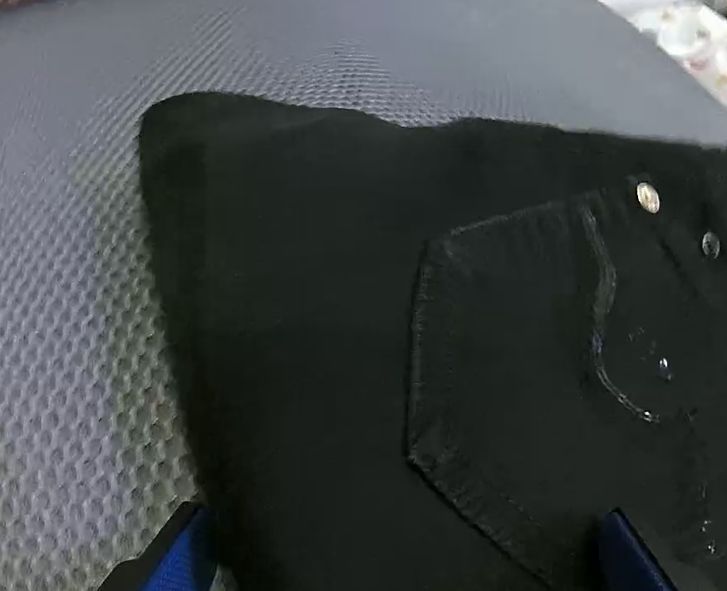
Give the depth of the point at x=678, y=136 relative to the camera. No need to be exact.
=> The distance between the lens and the point at x=678, y=136 is 13 in.
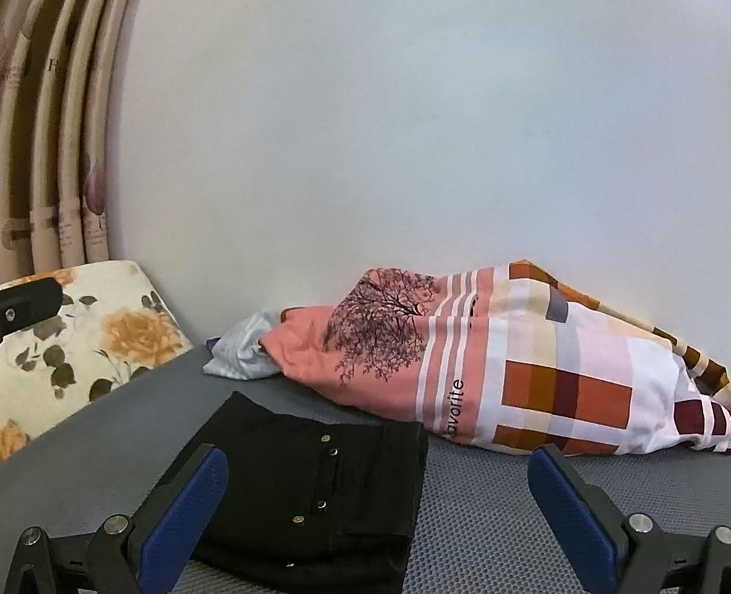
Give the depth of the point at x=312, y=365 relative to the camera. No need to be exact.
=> The distance between the lens and the point at x=312, y=365 is 19 in.
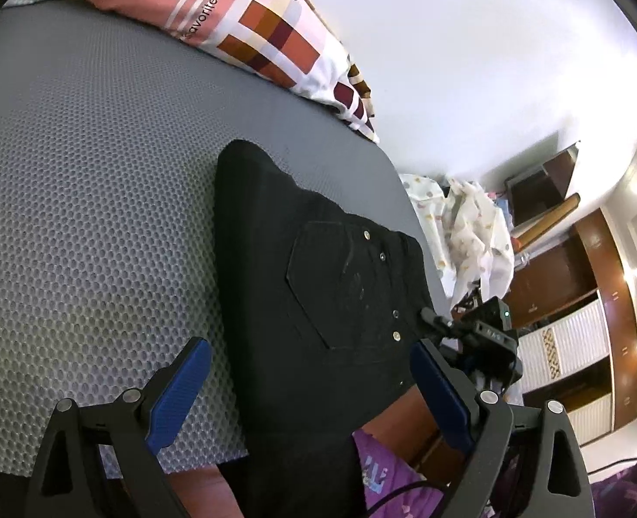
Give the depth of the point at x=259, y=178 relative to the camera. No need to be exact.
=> The distance between the lens and the point at x=259, y=178 is 7 in.
